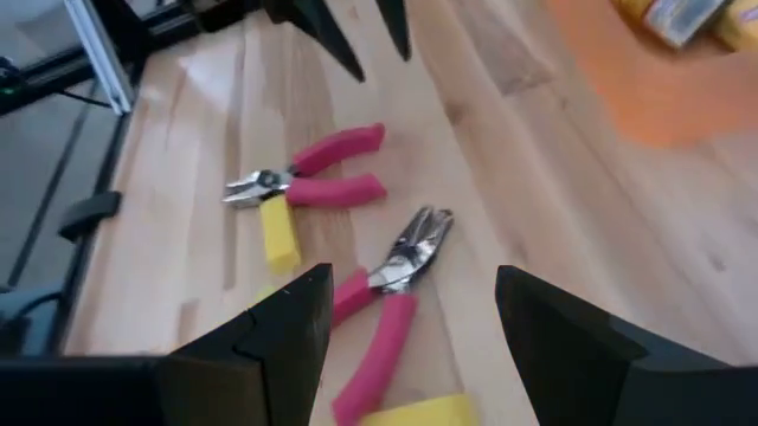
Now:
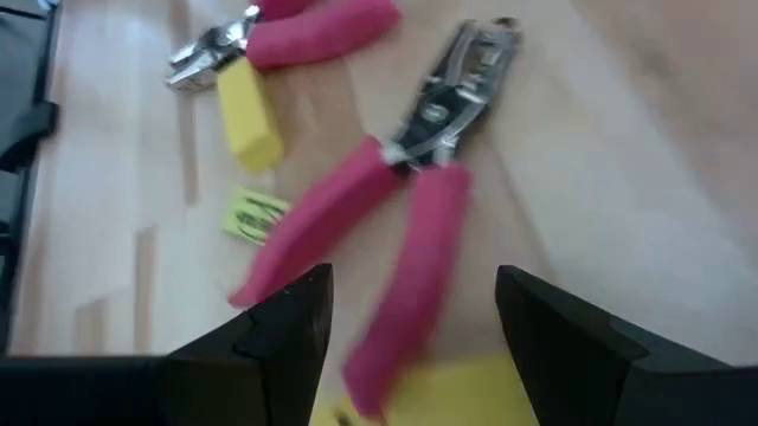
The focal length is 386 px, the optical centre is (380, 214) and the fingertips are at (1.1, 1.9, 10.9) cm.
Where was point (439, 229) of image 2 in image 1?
[396, 330]
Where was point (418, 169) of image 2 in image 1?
[387, 292]
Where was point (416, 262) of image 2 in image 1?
[381, 347]
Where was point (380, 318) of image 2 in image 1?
[355, 379]
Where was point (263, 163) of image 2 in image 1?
[286, 268]
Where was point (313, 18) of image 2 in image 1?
[333, 183]
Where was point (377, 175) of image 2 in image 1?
[363, 292]
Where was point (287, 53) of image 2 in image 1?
[313, 200]
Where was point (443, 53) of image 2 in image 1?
[408, 224]
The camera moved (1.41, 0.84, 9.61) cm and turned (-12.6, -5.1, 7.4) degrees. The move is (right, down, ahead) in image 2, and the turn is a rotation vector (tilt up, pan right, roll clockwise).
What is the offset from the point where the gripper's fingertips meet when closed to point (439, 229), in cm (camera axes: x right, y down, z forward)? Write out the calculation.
Same point in image 1: (396, 330)
Lens distortion: small
With the camera's turn undone = (396, 330) rotated by (12.6, 5.1, -7.4) degrees = (438, 238)
Disparity in y = 238 - 229 = 9 px, too small to triangulate
Depth ~ 11.4 cm
Right of the camera = (x - centre x) * depth / focal length = (439 - 380) * 11.4 / 386 = 1.7 cm
Down from the camera = (y - centre y) * depth / focal length = (229 - 214) * 11.4 / 386 = 0.4 cm
Offset = (right, down, depth) - fingertips = (1.7, 0.4, 11.4) - (1.1, 1.9, 10.9) = (0.6, -1.5, 0.5) cm
Between the fingers? maybe
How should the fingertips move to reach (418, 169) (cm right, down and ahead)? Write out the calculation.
Same point in image 1: (387, 292)
Lens distortion: small
With the camera's turn undone = (387, 292) rotated by (12.6, 5.1, -7.4) degrees = (426, 203)
Disparity in y = 203 - 169 = 34 px
Pixels from centre = 203 - 214 = -11 px
Depth = (focal length * move down - pixels from centre * move ahead) / disparity = (386 * 0.84 - (-11) * 9.61) / 34 = (324.24 - (-105.71)) / 34 = 429.95 / 34 = 12.6 cm
Right of the camera = (x - centre x) * depth / focal length = (418 - 380) * 12.6 / 386 = 1.2 cm
Down from the camera = (y - centre y) * depth / focal length = (169 - 214) * 12.6 / 386 = -1.5 cm
Offset = (right, down, depth) - fingertips = (1.2, -1.5, 12.6) - (1.1, 1.9, 10.9) = (0.1, -3.4, 1.7) cm
Between the fingers? no
